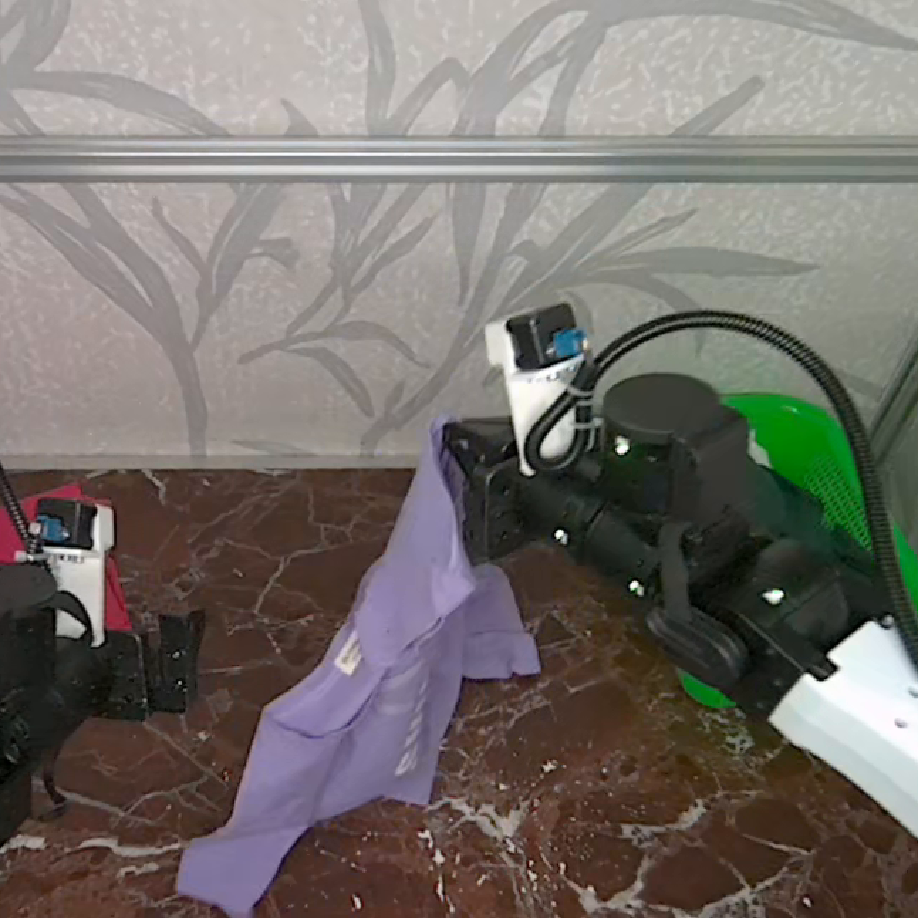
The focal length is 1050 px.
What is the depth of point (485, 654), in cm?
104.9
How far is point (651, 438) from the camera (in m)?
0.506
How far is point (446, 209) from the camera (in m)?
1.040
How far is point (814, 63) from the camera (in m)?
0.932
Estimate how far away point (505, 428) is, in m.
0.613
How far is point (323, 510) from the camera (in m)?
1.201
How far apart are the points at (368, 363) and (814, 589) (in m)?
0.741
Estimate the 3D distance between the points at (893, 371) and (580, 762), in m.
0.599
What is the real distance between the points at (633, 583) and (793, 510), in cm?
57.2
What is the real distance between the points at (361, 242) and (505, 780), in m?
0.552
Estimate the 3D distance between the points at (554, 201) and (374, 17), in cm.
25.6
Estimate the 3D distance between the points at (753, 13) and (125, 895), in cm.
92.9
